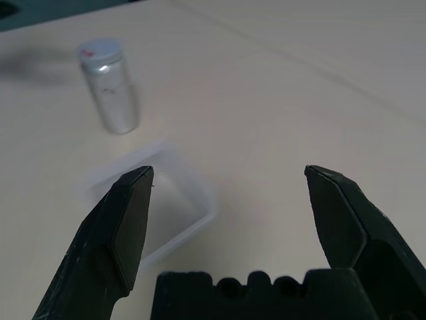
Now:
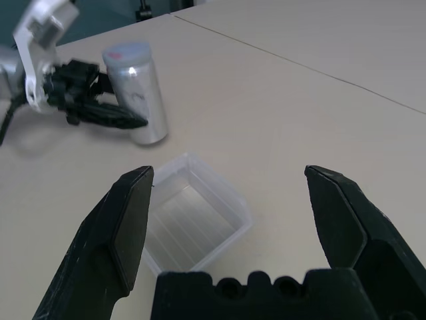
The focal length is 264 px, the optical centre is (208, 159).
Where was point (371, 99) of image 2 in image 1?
[354, 96]
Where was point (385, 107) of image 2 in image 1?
[366, 106]
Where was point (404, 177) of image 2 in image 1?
[374, 174]
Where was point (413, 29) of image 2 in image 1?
[403, 30]
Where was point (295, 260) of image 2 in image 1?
[260, 249]
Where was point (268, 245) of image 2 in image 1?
[235, 234]
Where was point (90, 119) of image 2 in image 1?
moved
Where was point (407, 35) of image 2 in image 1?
[397, 35]
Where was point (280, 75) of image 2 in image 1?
[267, 67]
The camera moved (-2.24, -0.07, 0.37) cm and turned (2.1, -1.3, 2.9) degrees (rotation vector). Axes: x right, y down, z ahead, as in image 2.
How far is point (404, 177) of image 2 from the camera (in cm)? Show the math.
In image 1: (374, 174)
Lens distortion: small
With the camera's turn undone = (374, 174) rotated by (-2.1, 1.3, -2.9) degrees = (384, 175)
Disparity in x = 384 − 404 = -20 px
Pixels from centre = 384 − 208 = 176 px
Depth = (focal length × move right − pixels from centre × move ahead) / disparity = (264 × (-2.24) − 176 × 0.37) / (-20) = (-591.36 − 65.12) / (-20) = -656.48 / (-20) = 32.8 cm
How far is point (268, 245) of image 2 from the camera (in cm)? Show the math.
In image 1: (235, 234)
Lens distortion: small
With the camera's turn undone = (235, 234) rotated by (-2.1, 1.3, -2.9) degrees = (245, 243)
Disparity in x = 245 − 268 = -23 px
Pixels from centre = 245 − 208 = 37 px
Depth = (focal length × move right − pixels from centre × move ahead) / disparity = (264 × (-2.24) − 37 × 0.37) / (-23) = (-591.36 − 13.69) / (-23) = -605.05 / (-23) = 26.3 cm
